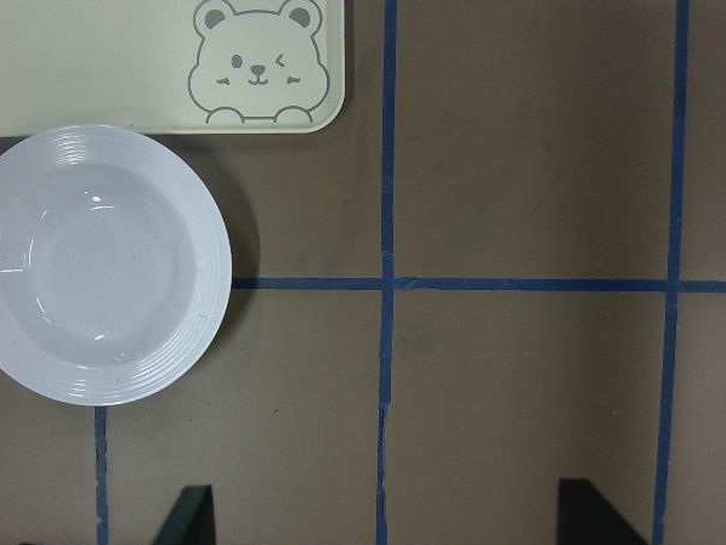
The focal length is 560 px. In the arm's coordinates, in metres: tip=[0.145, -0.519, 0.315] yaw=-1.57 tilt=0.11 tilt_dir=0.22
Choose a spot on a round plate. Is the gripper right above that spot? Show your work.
Round plate: at (92, 264)
Going straight down, the gripper lands at: (365, 357)
Gap right in the picture ≈ -0.227 m
Gap up in the picture ≈ 0.084 m
Picture right, in the arm's axes = (cos(yaw), sin(yaw)) = (cos(-1.57), sin(-1.57)) = (0.001, -1.000)
Picture up, in the arm's axes = (-sin(yaw), cos(yaw)) = (1.000, 0.001)
Move = gap right × picture right + gap up × picture up = -0.227 × (0.001, -1.000) + 0.084 × (1.000, 0.001) = (0.084, 0.227) m
New position = tip + move = (0.145, -0.519) + (0.084, 0.227) = (0.229, -0.292) m
Distance to move = √(0.084² + 0.227²) = 0.242 m
Lined up (within 0.02 m)? 0.242 ≥ 0.02, so no
